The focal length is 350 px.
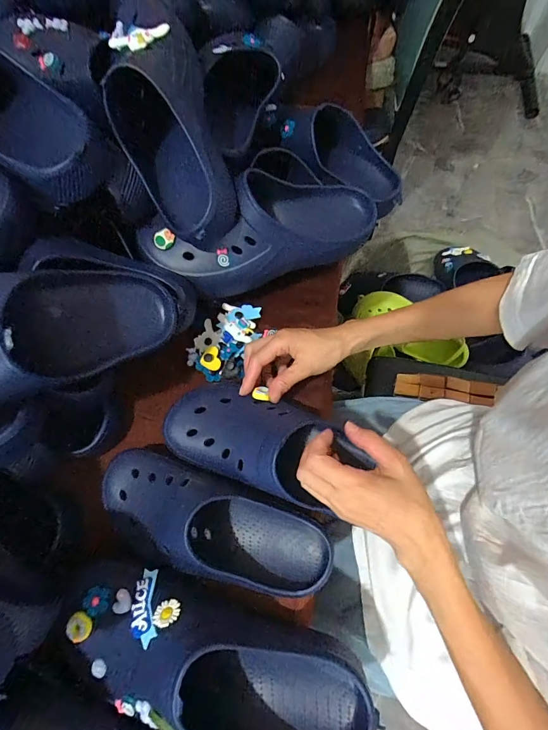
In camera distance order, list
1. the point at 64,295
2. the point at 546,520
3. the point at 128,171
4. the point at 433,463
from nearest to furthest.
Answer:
the point at 546,520 → the point at 64,295 → the point at 128,171 → the point at 433,463

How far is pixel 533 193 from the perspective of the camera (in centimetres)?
137.0

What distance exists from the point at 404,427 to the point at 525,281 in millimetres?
233

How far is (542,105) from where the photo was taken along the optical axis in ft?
4.936

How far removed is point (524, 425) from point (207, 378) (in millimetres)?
348

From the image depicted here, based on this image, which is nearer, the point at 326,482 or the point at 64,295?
the point at 326,482

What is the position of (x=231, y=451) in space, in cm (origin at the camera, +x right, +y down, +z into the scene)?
(-4.5, 9.2, 37.4)

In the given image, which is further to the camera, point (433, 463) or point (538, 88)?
point (538, 88)

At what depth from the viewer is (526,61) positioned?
1.552 meters

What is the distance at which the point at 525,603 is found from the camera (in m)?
0.256

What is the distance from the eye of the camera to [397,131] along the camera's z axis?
0.899 m

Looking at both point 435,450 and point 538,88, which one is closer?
point 435,450

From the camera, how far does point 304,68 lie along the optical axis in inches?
27.00

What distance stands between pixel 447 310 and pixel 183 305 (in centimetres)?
30.3

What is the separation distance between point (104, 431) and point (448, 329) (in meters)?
0.442

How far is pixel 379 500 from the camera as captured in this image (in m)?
0.293

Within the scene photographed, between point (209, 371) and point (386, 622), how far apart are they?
1.233ft

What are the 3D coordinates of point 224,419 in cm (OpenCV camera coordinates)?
(-5.5, 6.1, 39.2)

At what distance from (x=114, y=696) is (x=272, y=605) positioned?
0.524 feet

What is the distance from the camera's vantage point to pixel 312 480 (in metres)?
0.319

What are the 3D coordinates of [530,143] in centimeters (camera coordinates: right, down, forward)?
(104.6, -90.1, 144.2)

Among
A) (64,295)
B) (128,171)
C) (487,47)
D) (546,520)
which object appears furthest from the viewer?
(487,47)

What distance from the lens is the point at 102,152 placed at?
14.31 inches
